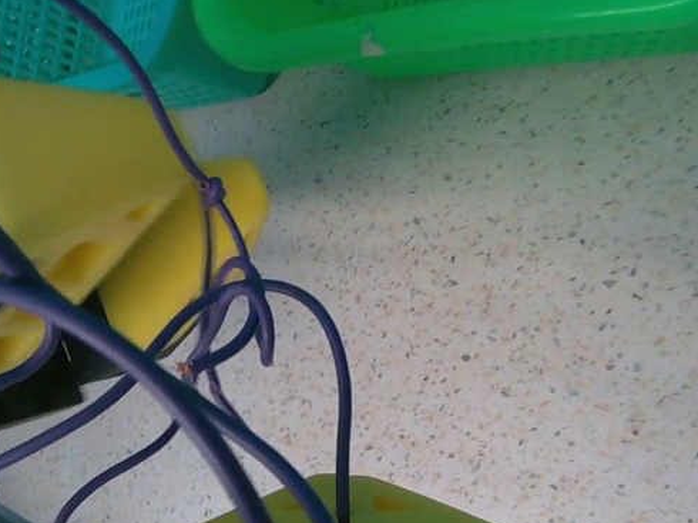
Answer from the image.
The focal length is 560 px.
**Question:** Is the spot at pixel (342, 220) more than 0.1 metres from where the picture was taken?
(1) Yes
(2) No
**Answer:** (1)

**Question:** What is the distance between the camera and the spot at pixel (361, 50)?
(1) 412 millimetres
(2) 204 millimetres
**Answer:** (2)

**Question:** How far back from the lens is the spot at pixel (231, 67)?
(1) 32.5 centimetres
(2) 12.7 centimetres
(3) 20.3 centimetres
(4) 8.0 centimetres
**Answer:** (1)

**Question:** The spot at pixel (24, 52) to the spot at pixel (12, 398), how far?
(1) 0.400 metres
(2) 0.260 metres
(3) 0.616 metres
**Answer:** (1)

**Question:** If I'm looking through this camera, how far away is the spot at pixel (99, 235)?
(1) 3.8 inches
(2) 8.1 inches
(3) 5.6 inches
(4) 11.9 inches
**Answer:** (1)

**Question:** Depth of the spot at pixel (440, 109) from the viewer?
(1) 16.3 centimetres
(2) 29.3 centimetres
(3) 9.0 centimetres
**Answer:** (2)

